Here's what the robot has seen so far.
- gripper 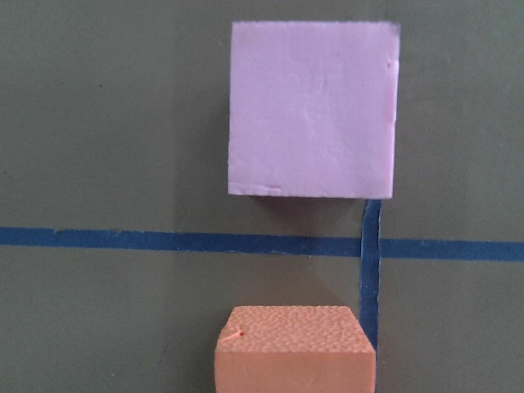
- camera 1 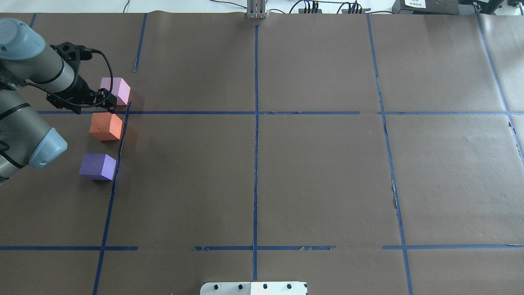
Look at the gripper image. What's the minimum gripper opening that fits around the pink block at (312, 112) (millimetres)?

Around 60 millimeters

